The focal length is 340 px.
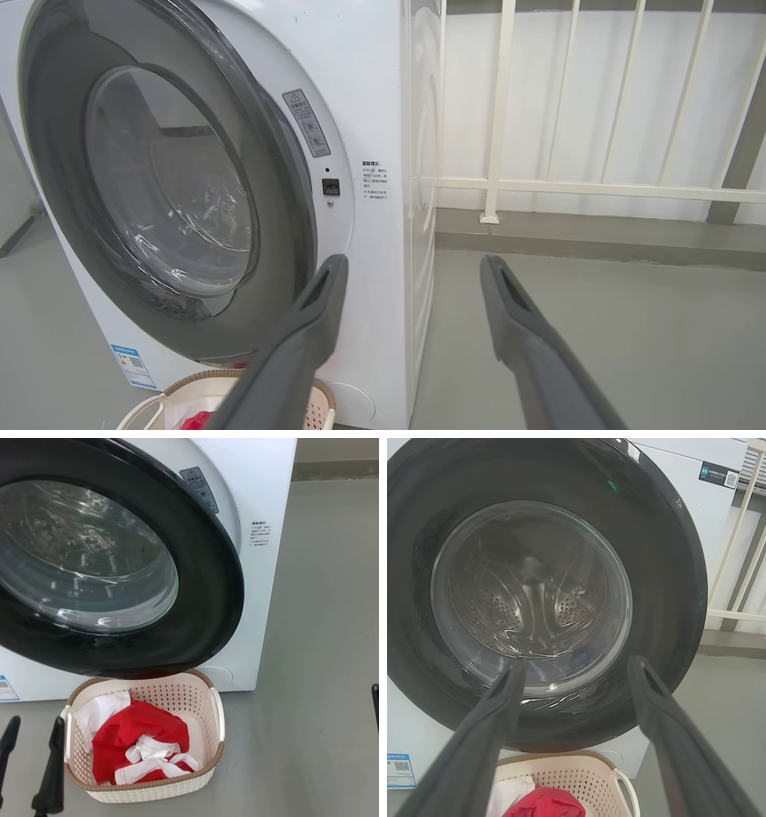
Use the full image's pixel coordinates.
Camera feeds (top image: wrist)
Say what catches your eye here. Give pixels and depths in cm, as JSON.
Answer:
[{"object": "small black square fitting", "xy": [330, 187], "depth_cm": 46.2}, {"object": "basket", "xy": [173, 391], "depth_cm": 56.6}, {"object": "grey warning sticker", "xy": [305, 124], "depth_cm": 44.2}, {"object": "door", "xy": [166, 175], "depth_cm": 56.2}]

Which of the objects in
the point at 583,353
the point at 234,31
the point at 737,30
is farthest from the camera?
the point at 737,30

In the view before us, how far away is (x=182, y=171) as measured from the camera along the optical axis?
0.547 metres

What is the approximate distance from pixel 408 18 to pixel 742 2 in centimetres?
146.0

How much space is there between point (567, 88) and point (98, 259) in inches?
53.03

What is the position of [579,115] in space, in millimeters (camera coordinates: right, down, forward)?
(765, -390, 1286)

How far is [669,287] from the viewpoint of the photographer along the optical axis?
101.7cm

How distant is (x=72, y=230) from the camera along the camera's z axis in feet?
1.774

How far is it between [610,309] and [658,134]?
0.747 metres

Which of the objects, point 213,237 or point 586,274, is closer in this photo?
point 213,237

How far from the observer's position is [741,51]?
1091mm

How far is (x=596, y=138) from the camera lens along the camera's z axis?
1295 mm

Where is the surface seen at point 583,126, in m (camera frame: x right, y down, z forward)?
(0.786, -0.351, 1.295)

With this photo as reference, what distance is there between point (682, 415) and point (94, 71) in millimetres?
1147

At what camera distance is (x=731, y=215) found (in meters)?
1.264

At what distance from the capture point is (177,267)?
568mm

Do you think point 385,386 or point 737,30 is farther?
point 737,30

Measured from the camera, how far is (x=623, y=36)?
1171mm
